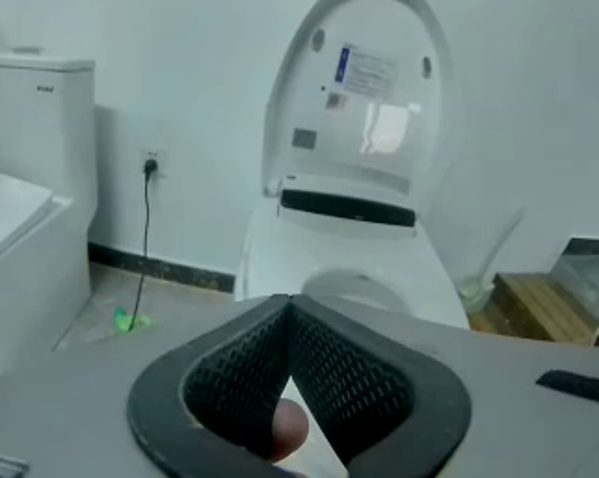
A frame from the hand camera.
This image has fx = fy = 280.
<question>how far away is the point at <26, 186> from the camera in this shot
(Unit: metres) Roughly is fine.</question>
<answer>roughly 0.46 meters</answer>
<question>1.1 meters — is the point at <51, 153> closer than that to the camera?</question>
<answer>yes</answer>
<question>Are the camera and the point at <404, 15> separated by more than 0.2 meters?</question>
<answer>yes</answer>
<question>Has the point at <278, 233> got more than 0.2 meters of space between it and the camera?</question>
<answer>yes</answer>
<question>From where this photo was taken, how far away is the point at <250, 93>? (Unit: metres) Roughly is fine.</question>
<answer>roughly 0.61 meters</answer>
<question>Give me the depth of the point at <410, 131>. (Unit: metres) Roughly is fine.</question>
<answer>roughly 0.59 meters</answer>
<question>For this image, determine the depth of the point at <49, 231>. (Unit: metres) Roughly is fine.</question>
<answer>roughly 0.49 meters</answer>
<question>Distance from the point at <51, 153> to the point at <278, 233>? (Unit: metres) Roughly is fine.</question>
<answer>roughly 0.54 meters</answer>
